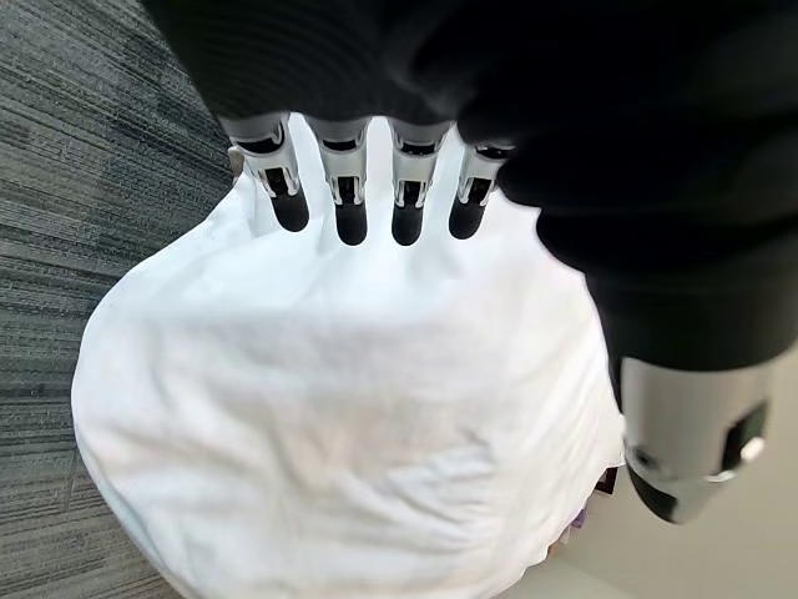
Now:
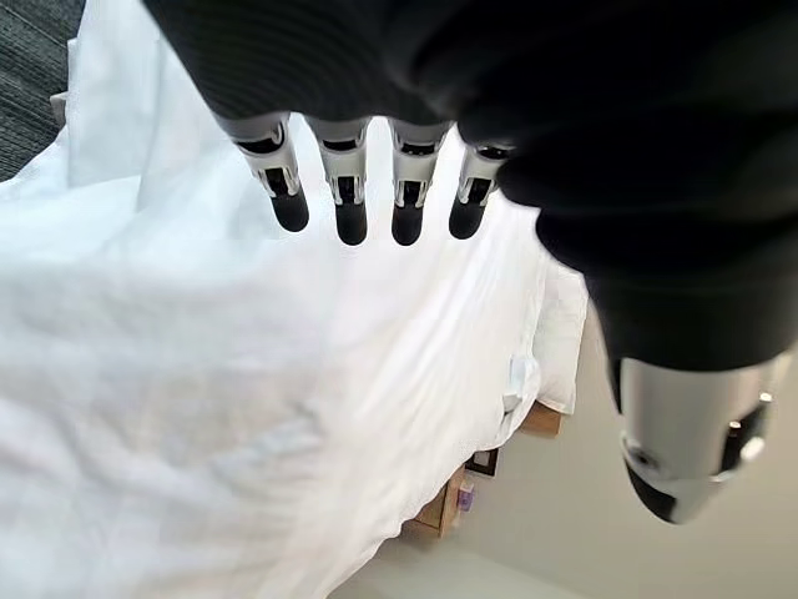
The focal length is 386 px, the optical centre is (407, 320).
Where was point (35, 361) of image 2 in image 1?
[258, 387]
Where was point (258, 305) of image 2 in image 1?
[441, 341]
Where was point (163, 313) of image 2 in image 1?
[359, 348]
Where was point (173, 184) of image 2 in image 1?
hidden
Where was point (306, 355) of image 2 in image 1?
[481, 387]
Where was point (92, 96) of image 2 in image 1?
hidden
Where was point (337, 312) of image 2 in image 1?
[513, 347]
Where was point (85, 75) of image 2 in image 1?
hidden
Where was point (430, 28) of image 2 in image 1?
on the gripper
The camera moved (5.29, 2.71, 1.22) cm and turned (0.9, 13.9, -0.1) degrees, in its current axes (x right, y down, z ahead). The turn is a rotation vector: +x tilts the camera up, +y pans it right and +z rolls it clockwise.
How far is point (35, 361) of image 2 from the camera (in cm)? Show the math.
Same point in image 1: (258, 387)
Lens distortion: small
Without the rotation = (258, 387) rotated by (-0.9, -13.9, 0.1) degrees = (136, 403)
Disparity in x = 136 − 35 = 101 px
Pixels from centre = 136 − 407 = -271 px
Depth = (focal length × move right − pixels from centre × move ahead) / disparity = (386 × 5.29 − (-271) × 1.22) / 101 = (2041.94 − (-330.62)) / 101 = 2372.56 / 101 = 23.5 cm
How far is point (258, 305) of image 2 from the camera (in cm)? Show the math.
Same point in image 1: (441, 341)
Lens distortion: small
Without the rotation = (441, 341) rotated by (-0.9, -13.9, 0.1) degrees = (347, 347)
Disparity in x = 347 − 258 = 89 px
Pixels from centre = 347 − 407 = -60 px
Depth = (focal length × move right − pixels from centre × move ahead) / disparity = (386 × 5.29 − (-60) × 1.22) / 89 = (2041.94 − (-73.2)) / 89 = 2115.14 / 89 = 23.8 cm
